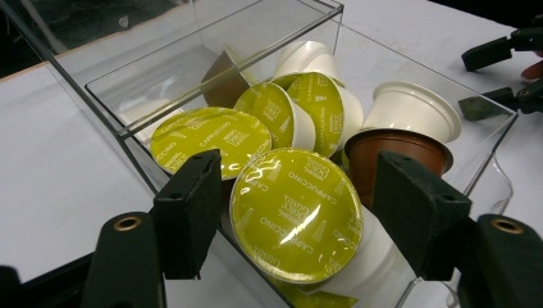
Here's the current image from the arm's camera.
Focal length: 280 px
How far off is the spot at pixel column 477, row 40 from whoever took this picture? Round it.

Roughly 35 cm from the viewpoint.

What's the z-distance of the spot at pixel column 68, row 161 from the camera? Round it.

Roughly 24 cm from the viewpoint.

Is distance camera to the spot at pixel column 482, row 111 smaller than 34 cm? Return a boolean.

true

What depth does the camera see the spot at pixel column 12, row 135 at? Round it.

Around 26 cm.

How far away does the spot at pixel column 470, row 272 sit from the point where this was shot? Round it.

Estimated at 6 cm.

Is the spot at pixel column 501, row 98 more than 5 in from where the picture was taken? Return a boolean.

true

